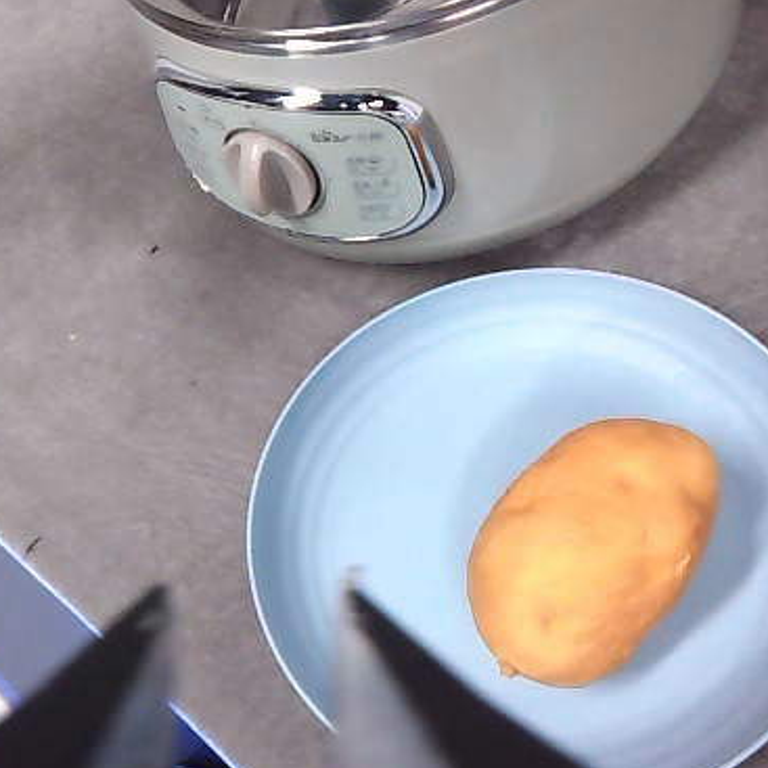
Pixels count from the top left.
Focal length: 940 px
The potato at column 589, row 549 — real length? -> 9.3 centimeters.
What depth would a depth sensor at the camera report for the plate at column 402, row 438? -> 37.4 centimeters.
